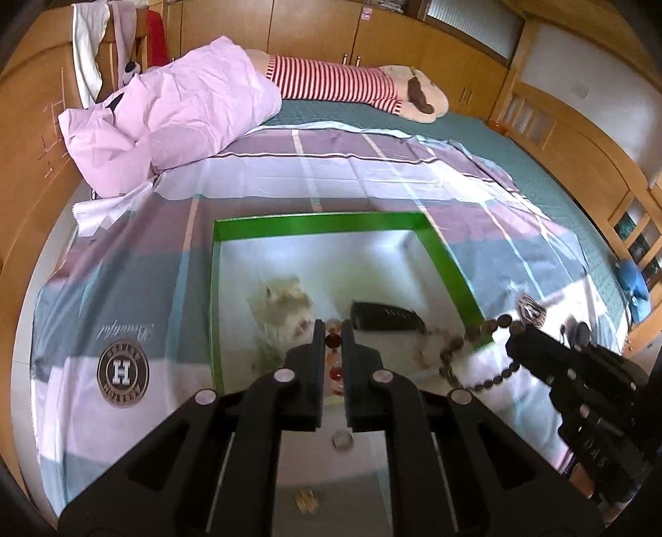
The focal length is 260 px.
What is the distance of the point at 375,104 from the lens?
84.9 cm

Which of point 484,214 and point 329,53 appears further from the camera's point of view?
point 329,53

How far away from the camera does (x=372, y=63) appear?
916 millimetres

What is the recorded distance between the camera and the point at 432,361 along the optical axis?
0.274m

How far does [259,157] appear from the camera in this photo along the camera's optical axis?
0.489 meters

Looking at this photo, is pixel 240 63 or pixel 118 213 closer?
pixel 118 213

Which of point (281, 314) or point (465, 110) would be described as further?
point (465, 110)

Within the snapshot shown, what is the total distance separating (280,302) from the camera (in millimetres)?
267

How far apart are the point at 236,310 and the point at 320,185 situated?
0.282m

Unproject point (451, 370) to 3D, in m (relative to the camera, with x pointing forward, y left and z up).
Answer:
(0.269, -0.148, -0.132)

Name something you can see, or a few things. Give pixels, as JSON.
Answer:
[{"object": "dark bead bracelet", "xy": [476, 355]}, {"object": "small pale ornament", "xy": [305, 501]}]

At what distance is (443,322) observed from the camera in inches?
12.04

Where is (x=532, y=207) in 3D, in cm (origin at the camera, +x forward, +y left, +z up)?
(56.7, -59.7, 16.7)

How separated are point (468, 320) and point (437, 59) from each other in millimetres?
1369

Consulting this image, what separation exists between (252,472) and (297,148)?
587 millimetres

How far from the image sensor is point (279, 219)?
28.6cm

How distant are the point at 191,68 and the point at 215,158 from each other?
0.270 meters

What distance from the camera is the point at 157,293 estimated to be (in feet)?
0.876
